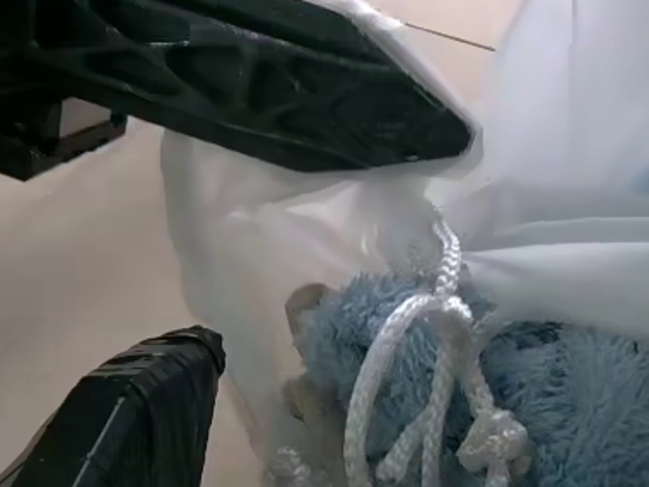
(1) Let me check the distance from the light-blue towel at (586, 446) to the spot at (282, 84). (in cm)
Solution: 7.0 centimetres.
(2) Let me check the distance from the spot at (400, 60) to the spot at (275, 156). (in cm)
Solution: 2.6 centimetres.
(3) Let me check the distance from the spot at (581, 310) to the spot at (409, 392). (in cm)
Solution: 2.6 centimetres.
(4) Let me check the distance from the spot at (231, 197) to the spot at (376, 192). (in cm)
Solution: 2.6 centimetres.
